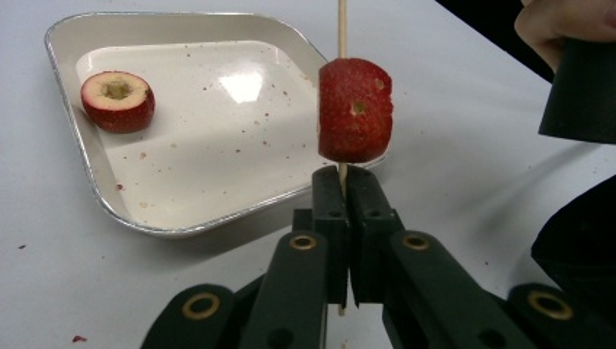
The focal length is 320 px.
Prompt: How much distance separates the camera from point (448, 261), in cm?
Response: 6.2 cm

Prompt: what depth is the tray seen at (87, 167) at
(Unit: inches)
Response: 4.5 in

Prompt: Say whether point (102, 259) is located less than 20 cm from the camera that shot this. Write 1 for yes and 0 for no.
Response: 1

